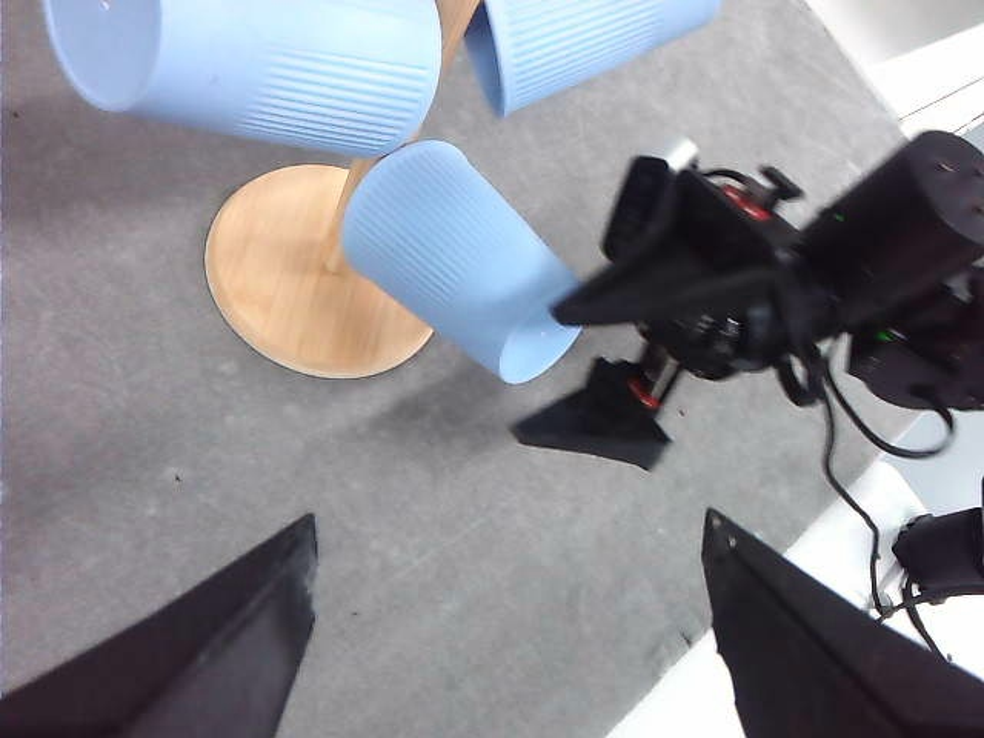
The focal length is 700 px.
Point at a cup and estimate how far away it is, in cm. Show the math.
Location: (432, 231)
Opposite edges: (370, 172), (557, 359)
Size in the image = √((557 − 370)² + (359 − 172)²) = 264 px
True size ≈ 12.0 cm
Depth = focal length × true size ÷ size in the image = 700 × 12.0 ÷ 264 = 31.8 cm
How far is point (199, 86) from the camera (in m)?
0.21
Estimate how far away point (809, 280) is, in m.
0.29
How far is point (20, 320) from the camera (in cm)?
38.0
